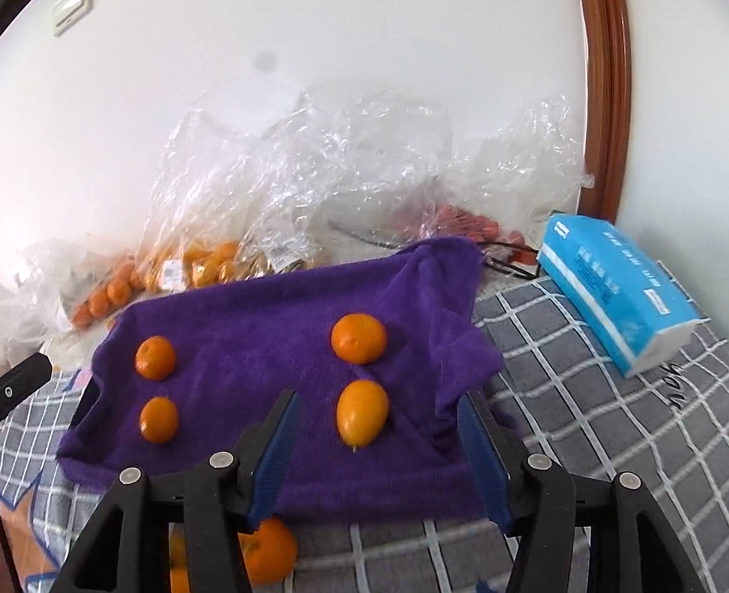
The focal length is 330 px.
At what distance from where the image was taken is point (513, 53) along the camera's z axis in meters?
0.325

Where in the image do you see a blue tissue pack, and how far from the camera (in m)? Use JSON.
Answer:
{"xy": [618, 293], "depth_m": 0.189}

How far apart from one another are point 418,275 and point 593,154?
39.9cm

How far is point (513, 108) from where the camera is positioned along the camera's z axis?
0.373 m

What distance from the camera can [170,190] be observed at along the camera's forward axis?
0.334 m

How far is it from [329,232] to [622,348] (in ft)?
0.944

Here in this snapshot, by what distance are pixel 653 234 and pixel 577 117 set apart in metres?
0.216

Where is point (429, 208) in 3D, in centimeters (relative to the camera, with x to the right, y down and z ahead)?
(6.3, -8.7, 30.9)

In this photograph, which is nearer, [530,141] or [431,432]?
[431,432]

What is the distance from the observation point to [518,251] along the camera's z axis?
32.8cm

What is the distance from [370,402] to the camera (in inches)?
7.36

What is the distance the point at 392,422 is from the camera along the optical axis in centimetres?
19.6

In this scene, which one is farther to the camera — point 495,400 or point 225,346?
point 225,346

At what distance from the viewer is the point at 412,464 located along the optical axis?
0.569 feet

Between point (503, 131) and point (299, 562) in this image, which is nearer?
point (299, 562)

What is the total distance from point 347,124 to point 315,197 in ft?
0.381

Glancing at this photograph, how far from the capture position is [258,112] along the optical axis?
0.357 meters

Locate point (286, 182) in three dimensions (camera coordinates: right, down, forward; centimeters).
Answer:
(-8.2, -12.0, 32.1)
